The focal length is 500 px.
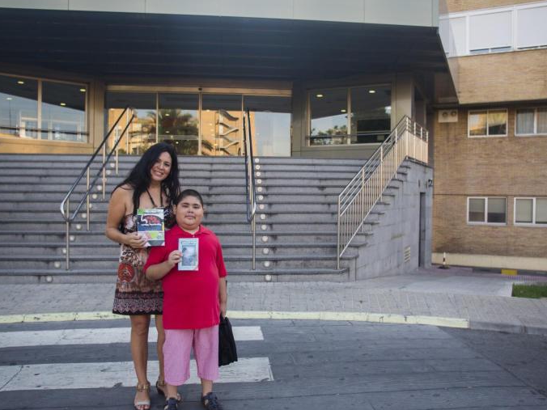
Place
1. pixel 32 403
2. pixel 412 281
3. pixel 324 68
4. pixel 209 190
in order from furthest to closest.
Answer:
pixel 324 68 > pixel 209 190 > pixel 412 281 > pixel 32 403

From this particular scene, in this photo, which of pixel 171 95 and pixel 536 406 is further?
pixel 171 95

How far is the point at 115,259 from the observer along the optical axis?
30.5ft

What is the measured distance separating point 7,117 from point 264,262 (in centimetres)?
1158

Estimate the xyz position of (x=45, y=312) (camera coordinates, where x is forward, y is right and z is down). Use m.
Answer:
(6.91, -3.13, 1.48)

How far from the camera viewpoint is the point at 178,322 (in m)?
3.69

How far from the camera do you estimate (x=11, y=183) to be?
1209 cm

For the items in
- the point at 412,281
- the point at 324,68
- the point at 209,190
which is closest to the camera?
the point at 412,281

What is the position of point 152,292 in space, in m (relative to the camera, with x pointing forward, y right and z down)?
(3.91, -0.94, 0.68)

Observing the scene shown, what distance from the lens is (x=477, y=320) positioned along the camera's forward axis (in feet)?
22.0

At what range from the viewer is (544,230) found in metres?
19.0

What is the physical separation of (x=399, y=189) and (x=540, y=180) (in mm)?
9805

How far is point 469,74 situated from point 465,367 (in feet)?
54.6

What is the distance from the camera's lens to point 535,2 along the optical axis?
61.6ft

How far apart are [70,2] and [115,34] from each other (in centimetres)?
185

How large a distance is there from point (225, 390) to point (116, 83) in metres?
16.3

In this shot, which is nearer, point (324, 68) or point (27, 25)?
point (27, 25)

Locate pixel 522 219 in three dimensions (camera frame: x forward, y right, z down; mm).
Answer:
(19423, 9678, 566)

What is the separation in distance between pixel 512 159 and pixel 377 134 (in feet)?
20.5

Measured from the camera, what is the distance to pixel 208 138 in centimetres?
1897

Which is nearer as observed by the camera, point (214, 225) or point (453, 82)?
point (214, 225)

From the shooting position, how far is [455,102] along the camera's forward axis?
19701mm

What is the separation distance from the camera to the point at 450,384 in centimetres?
452
